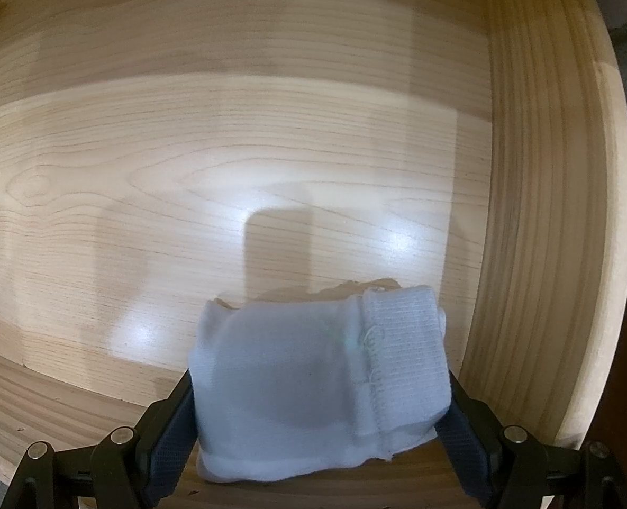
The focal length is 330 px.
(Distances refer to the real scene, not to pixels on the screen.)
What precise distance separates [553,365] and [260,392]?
0.357 ft

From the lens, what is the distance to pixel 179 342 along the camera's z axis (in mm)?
156

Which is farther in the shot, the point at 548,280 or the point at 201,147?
the point at 201,147

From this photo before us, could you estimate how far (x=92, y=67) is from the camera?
5.78 inches

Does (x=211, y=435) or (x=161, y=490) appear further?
(x=211, y=435)

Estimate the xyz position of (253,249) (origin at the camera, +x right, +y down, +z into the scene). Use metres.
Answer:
(-0.029, -0.003, 0.158)

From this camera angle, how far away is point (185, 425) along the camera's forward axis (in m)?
0.085

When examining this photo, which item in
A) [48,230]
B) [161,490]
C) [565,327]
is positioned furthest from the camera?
[48,230]

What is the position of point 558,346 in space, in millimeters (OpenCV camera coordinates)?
(92, 33, 92)

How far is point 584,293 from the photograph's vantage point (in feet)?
0.270

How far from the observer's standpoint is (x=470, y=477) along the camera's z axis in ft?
0.220

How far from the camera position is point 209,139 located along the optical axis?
0.520ft

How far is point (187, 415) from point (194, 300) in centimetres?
7.6

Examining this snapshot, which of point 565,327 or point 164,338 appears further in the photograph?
point 164,338

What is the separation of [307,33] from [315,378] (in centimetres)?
17.8

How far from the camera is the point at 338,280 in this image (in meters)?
0.161

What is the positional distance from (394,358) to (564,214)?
8.8 cm

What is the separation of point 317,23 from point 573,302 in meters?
0.191

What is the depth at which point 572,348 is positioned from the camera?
0.274 ft

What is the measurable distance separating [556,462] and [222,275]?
158 millimetres

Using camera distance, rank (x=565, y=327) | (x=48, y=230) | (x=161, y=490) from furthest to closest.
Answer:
1. (x=48, y=230)
2. (x=565, y=327)
3. (x=161, y=490)

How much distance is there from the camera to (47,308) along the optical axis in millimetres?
148

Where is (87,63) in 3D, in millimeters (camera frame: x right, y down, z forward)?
(-149, -129, 147)
